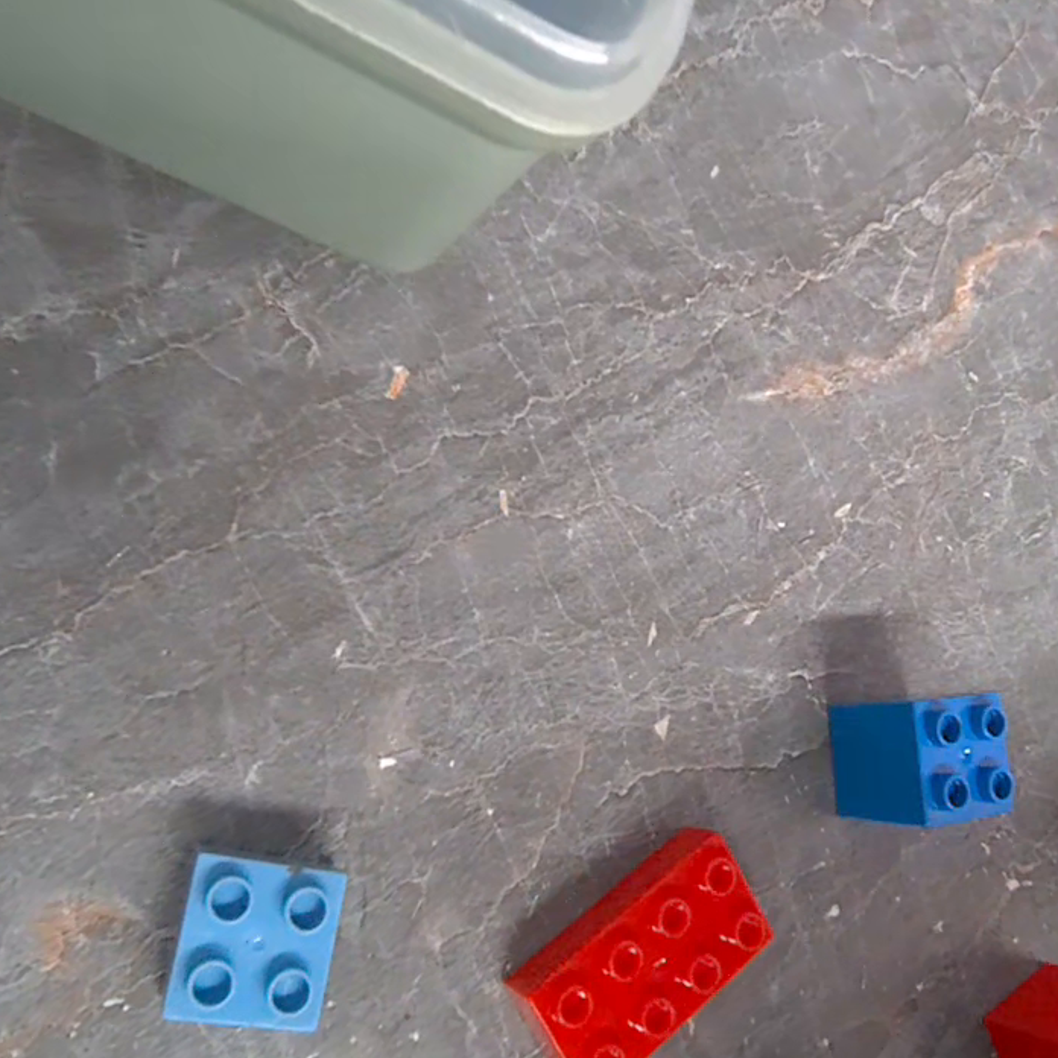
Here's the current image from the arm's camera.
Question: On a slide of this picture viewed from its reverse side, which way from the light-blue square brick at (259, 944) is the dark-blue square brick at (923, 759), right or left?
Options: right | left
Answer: left

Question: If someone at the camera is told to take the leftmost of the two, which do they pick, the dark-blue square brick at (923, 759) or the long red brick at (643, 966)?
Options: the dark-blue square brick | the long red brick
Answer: the long red brick

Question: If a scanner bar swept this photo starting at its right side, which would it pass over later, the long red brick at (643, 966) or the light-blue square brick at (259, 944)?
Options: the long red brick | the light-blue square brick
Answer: the light-blue square brick

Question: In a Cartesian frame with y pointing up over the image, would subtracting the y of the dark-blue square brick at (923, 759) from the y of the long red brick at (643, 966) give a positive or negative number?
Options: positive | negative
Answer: negative

